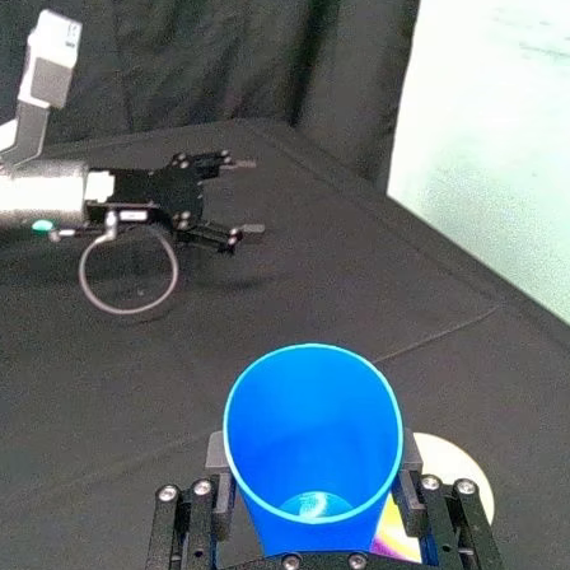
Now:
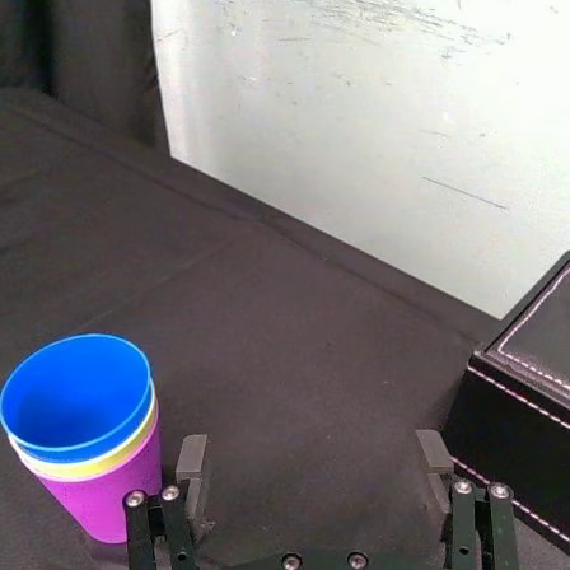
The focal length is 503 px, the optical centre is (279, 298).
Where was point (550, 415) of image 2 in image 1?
out of view
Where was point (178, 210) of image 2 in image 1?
[425, 273]
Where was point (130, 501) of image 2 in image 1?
on the gripper
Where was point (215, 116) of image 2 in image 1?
[437, 169]
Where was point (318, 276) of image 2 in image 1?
out of view
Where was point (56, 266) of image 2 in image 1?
[315, 307]
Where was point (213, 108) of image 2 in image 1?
[437, 161]
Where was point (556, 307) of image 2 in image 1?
out of view
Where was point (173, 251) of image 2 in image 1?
[423, 316]
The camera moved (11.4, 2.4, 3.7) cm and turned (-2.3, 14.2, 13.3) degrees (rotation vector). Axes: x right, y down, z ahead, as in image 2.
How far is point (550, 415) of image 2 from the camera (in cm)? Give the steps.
Same point in image 1: out of view, so can't triangulate
Depth by eye: about 23.1 cm
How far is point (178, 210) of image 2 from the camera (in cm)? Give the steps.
Same point in image 1: (425, 273)
Lens distortion: small
With the camera's turn undone = (425, 273) rotated by (2.3, -14.2, -13.3) degrees = (286, 236)
Shift in x = 286 - 178 = 108 px
Pixels from centre = 286 - 279 = 7 px
Depth = (focal length * move right - pixels from centre * move ahead) / shift = (503 * 11.4 - 7 * 3.7) / 108 = (5734.2 - 25.9) / 108 = 5708.3 / 108 = 52.9 cm
